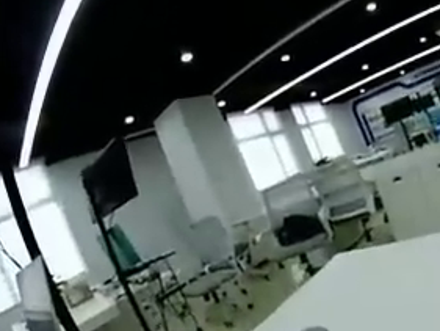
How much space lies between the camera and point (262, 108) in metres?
5.555

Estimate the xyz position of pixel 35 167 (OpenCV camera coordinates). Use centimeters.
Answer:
(-276.4, -7.1, 437.8)

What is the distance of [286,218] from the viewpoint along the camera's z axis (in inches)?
105.85

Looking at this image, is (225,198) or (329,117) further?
(329,117)

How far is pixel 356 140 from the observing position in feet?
17.701

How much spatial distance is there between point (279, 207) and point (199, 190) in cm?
161.6

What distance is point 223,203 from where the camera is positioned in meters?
4.378

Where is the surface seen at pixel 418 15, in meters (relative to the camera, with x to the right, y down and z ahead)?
(2.751, -2.335, 3.831)

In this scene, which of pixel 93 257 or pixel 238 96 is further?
pixel 238 96

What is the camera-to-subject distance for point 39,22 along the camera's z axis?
232.7cm

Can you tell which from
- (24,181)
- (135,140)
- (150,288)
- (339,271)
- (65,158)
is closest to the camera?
(339,271)

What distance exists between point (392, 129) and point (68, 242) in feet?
17.371

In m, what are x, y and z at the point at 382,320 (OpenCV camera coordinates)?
(0.303, 0.288, 0.515)

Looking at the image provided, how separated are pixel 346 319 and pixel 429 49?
6.011m

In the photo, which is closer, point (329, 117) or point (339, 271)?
point (339, 271)

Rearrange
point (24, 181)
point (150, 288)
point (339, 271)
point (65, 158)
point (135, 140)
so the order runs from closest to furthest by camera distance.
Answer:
point (339, 271), point (150, 288), point (24, 181), point (65, 158), point (135, 140)

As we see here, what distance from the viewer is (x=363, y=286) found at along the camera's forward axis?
71.0cm

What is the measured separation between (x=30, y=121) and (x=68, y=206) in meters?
1.638

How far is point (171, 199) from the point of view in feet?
16.954

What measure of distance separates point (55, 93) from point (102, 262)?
7.811 ft

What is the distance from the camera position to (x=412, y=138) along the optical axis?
4717 millimetres

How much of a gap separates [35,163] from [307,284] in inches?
183.61

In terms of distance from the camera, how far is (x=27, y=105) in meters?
3.214
